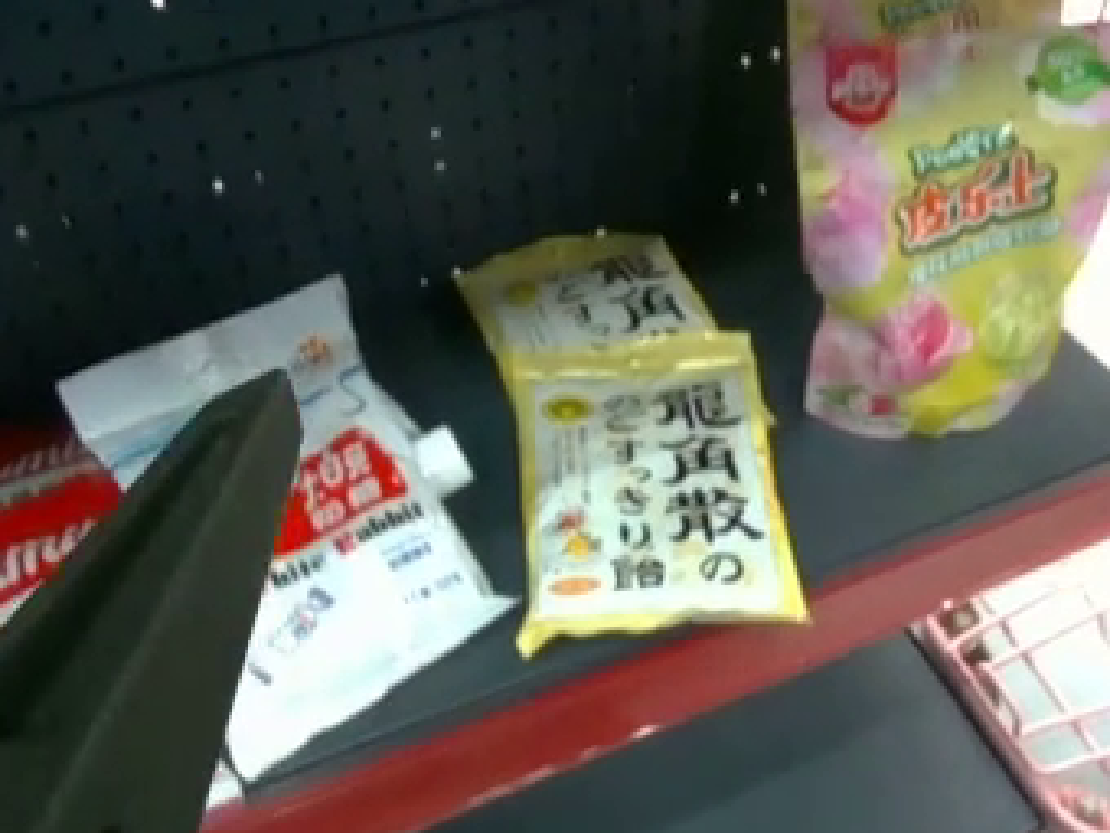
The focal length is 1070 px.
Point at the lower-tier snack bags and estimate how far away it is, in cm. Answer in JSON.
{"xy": [648, 494], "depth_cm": 52.2}
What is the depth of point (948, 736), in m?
0.897
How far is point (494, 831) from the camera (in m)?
0.836
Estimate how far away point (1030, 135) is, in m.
0.500
